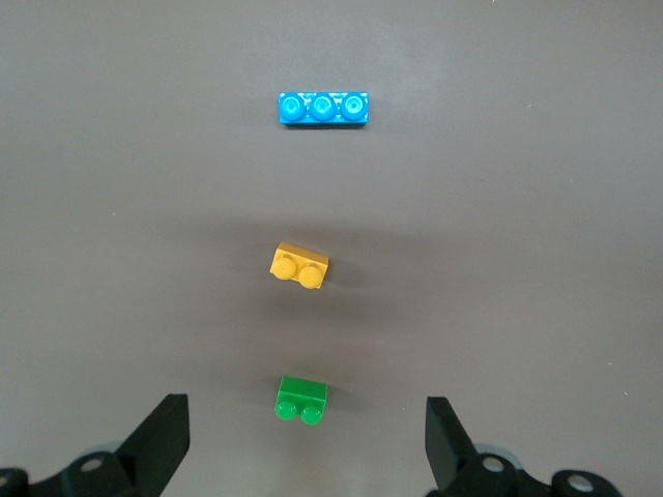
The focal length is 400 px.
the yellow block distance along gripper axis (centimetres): 29.6
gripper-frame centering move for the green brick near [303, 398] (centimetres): 3.1 to the left, 15.4 down
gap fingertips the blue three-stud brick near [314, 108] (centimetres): 32.1
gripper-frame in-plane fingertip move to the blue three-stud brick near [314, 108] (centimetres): 1.1 to the left, 18.7 up
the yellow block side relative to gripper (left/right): left
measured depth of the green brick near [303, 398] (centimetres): 51.3
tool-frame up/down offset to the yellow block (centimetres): 2.1 up
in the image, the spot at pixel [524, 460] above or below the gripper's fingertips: below
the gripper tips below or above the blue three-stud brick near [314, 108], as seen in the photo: below
